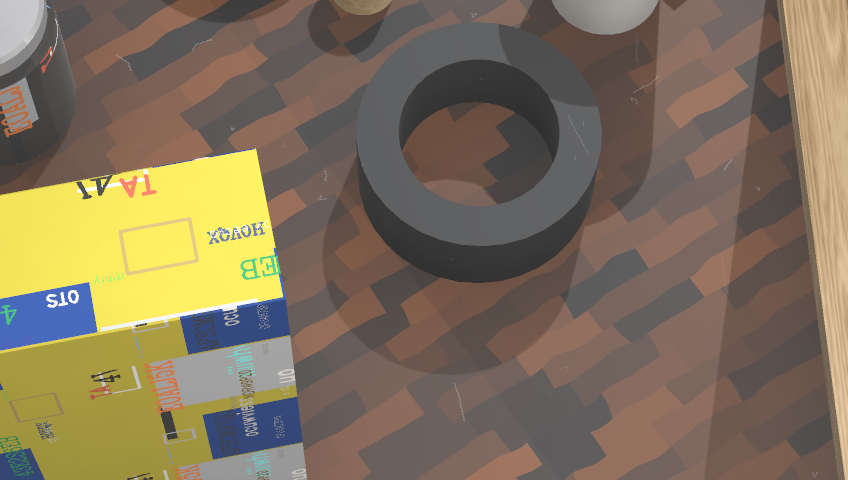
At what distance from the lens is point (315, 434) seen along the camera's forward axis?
3.836 ft

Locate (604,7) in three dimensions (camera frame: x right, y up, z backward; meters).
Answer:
(0.088, 0.113, -1.212)

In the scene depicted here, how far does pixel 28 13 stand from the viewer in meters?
1.130

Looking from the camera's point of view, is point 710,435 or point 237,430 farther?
point 710,435

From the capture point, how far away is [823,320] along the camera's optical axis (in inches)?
46.41

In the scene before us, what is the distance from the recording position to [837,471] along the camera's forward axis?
1.164 m

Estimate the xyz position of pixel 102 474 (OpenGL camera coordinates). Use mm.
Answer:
(-134, -98, -1043)

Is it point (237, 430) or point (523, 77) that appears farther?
point (523, 77)

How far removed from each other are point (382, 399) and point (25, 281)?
309 mm

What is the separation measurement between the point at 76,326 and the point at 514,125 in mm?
387

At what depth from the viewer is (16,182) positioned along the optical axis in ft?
3.988

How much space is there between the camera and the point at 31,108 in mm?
1169

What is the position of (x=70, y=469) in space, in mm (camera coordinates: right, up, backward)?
(-146, -95, -1028)

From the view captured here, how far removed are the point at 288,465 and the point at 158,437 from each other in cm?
8.9

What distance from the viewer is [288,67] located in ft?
4.069

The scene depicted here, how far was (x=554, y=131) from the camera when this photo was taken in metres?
1.197

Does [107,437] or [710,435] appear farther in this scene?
[710,435]

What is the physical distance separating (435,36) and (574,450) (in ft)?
0.683

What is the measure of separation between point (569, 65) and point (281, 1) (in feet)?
0.523

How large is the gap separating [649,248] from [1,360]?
0.407m

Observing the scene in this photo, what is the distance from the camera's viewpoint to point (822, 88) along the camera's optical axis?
4.010ft
